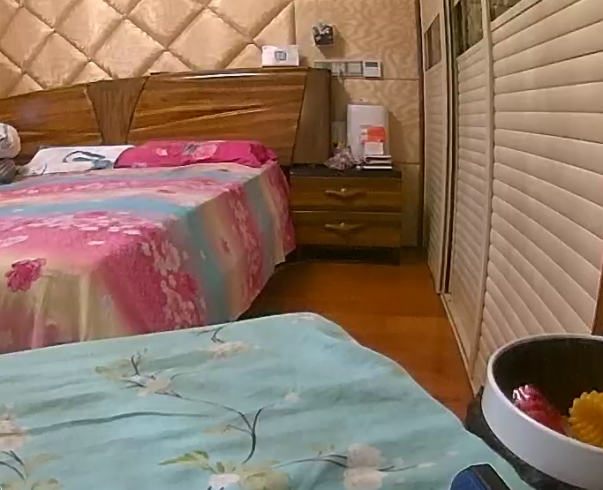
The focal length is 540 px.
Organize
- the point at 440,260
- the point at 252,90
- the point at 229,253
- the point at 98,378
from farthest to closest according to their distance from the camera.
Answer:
the point at 252,90, the point at 440,260, the point at 229,253, the point at 98,378

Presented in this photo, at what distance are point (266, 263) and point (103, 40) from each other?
1696mm

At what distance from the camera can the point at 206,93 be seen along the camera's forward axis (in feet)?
8.446

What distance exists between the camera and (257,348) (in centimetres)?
41.6

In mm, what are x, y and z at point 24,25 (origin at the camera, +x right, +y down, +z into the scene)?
(-1484, -1284, 2663)

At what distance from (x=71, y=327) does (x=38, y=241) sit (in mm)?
243

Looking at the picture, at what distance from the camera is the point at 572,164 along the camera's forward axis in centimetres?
75.6

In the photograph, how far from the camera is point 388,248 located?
99.21 inches

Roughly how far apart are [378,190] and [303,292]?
0.647 meters

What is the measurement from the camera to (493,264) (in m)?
1.288

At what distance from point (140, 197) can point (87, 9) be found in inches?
75.03

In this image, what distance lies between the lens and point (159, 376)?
1.221 ft

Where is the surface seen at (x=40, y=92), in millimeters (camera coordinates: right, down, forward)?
(-1357, -856, 2667)

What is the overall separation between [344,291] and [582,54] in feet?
5.021

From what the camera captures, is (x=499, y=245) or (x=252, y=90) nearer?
(x=499, y=245)

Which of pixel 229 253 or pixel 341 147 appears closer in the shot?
pixel 229 253

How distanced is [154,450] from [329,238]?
2225 millimetres

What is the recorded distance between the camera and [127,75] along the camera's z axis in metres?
2.704

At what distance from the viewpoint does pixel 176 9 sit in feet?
8.586

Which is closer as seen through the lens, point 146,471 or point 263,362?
point 146,471

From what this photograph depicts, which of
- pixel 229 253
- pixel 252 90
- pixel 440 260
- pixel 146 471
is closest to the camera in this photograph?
pixel 146 471

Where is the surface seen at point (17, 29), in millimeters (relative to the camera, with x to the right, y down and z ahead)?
(-1531, -1267, 2668)

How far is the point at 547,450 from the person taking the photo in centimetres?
24.4
